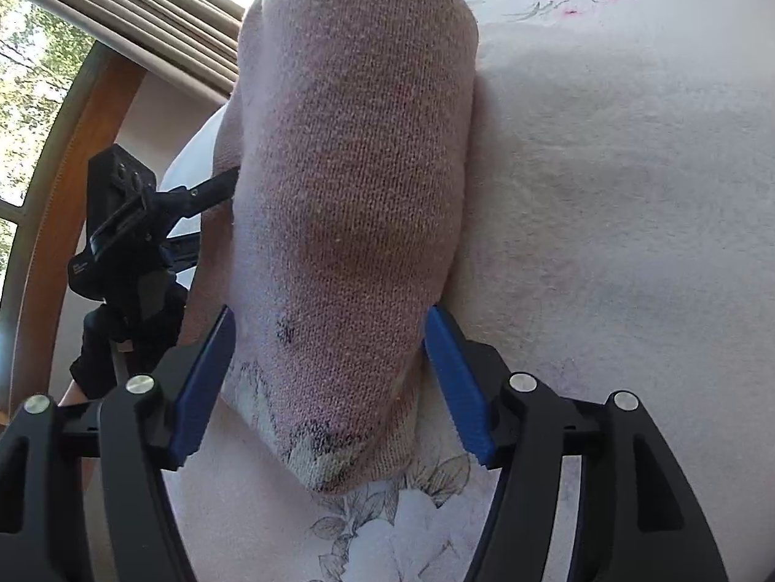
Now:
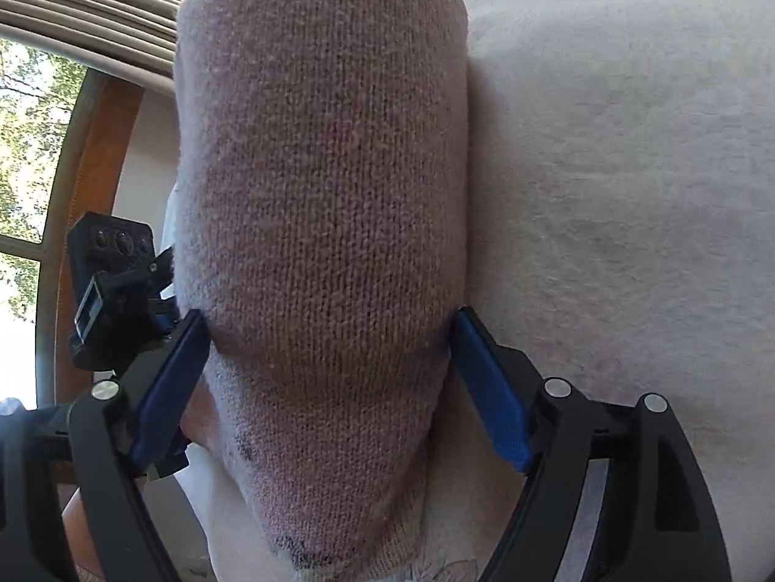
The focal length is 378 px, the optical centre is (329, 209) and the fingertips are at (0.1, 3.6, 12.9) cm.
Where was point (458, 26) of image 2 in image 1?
[473, 44]
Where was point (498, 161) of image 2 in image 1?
[490, 138]
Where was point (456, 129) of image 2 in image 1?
[465, 110]
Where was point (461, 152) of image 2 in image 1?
[466, 126]
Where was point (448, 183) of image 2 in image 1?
[457, 142]
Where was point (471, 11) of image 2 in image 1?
[481, 37]
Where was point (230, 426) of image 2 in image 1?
[275, 313]
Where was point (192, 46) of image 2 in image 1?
[292, 16]
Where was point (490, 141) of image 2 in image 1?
[485, 125]
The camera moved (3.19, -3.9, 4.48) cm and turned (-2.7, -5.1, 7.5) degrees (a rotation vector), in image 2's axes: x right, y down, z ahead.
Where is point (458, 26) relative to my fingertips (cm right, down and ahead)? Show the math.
Match in image 1: (473, 44)
Lens distortion: too large to triangulate
Depth ≈ 12.1 cm
Right of the camera ≈ 4.8 cm
Down from the camera ≈ -6.7 cm
From the fingertips = (right, down, depth) - fingertips = (4.8, -6.7, 12.1) - (0.1, 3.6, 12.9) = (4.7, -10.3, -0.8) cm
Between the fingers? no
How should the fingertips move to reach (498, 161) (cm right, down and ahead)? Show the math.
Match in image 1: (490, 138)
Lens distortion: too large to triangulate
Depth ≈ 12.1 cm
Right of the camera ≈ 5.9 cm
Down from the camera ≈ -1.7 cm
From the fingertips = (right, down, depth) - fingertips = (5.9, -1.7, 12.1) - (0.1, 3.6, 12.9) = (5.8, -5.3, -0.8) cm
Between the fingers? no
